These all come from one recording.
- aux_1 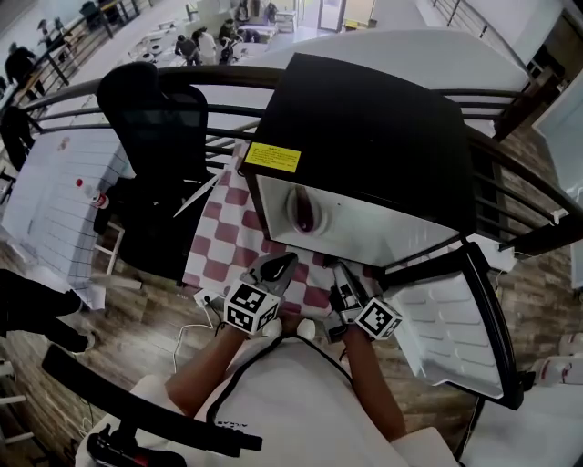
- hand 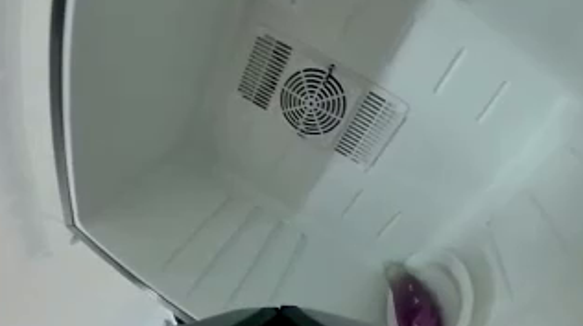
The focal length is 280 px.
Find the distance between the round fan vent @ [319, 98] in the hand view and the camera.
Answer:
0.332 m.
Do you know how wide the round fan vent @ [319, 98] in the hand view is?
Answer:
0.084 m.
